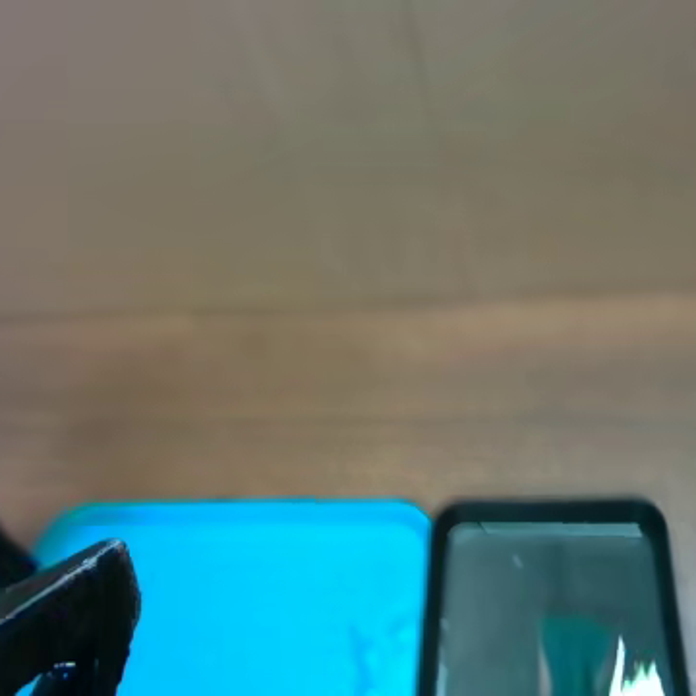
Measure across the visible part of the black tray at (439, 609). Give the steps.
Actual size ≈ 19.5 cm
Opposite edges: (428, 597), (675, 597)
Size in pixels = 675 - 428 = 247 px
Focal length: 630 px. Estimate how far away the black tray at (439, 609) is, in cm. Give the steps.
Depth = focal length * actual size / size in pixels = 630 * 19.5 / 247 = 49.7 cm
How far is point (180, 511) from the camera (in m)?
0.625
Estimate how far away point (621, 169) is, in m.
0.577
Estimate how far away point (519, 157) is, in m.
0.584
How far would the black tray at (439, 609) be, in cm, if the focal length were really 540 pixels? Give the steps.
Depth = focal length * actual size / size in pixels = 540 * 19.5 / 247 = 42.6 cm
